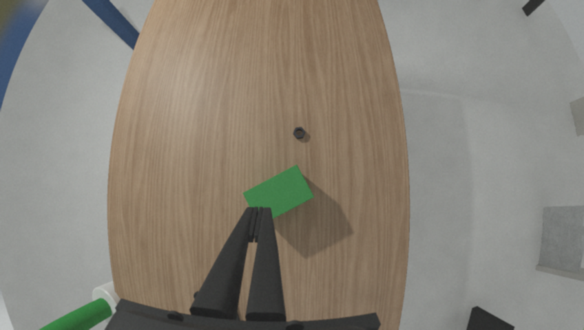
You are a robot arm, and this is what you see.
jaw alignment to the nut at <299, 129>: 4.1 cm to the right; 2.3 cm up
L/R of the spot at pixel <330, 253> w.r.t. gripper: right
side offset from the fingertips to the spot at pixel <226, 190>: 7.0 cm to the left
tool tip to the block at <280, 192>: 12.8 cm
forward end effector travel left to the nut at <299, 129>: 20.9 cm
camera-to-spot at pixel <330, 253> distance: 31.1 cm
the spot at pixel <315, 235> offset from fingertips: 6.2 cm to the right; 12.1 cm down; 14.8 cm forward
